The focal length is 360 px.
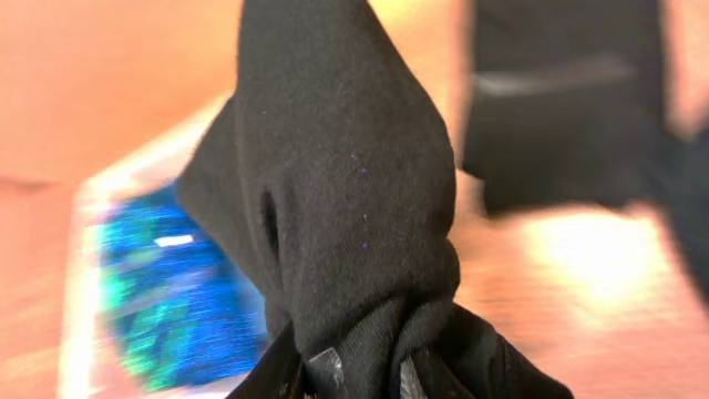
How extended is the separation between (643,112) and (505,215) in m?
0.127

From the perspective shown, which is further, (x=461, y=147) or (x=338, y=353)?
(x=461, y=147)

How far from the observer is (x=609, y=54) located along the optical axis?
0.277 meters

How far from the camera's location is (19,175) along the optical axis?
80.9cm

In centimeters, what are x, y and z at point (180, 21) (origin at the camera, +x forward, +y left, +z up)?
(49.0, 23.5, 24.2)

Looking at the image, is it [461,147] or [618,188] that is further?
[461,147]

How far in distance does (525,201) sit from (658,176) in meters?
0.093

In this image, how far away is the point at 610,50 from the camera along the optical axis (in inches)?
10.93

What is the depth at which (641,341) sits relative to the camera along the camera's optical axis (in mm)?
263

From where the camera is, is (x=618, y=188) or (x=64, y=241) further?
(x=64, y=241)

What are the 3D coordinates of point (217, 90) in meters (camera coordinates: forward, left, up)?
(0.600, 0.224, 0.180)

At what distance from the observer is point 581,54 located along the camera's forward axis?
0.946 ft

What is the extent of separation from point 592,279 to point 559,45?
194 mm

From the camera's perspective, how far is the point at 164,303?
0.372 meters

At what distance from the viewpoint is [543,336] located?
29.4 centimetres

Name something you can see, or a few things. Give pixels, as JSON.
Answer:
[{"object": "bunched black cloth", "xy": [345, 190]}]

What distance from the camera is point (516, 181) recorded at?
0.318 meters

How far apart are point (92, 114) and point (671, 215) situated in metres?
0.819
